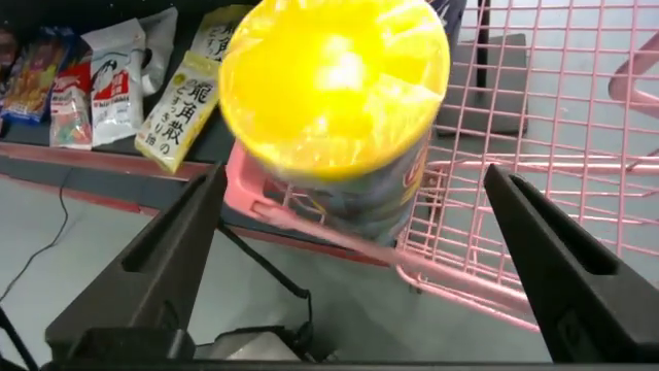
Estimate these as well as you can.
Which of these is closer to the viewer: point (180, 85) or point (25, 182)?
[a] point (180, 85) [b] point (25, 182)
a
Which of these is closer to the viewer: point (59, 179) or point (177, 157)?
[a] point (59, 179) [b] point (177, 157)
b
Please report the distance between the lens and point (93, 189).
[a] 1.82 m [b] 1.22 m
b
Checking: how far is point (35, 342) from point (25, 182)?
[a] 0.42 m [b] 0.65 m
b
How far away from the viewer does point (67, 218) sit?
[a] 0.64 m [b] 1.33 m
b
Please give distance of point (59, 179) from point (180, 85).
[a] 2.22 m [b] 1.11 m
b
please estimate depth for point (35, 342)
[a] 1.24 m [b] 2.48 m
a
